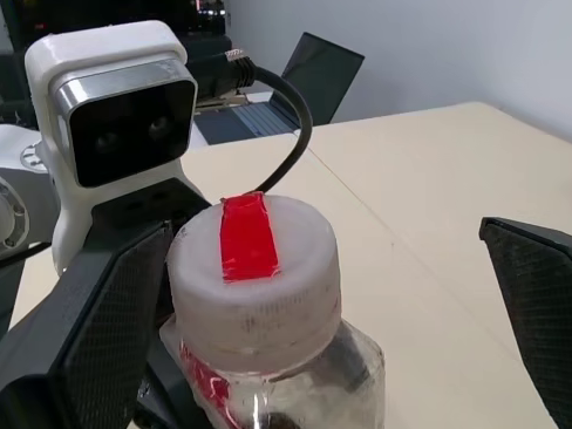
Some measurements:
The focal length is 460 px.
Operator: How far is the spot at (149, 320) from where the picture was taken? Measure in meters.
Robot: 0.087
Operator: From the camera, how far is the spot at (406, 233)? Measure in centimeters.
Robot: 48.6
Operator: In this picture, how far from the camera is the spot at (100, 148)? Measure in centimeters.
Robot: 13.5
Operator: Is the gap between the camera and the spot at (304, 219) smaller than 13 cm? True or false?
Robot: true
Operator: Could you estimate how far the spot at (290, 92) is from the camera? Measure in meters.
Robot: 0.184
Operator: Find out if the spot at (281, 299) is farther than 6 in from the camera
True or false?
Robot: false
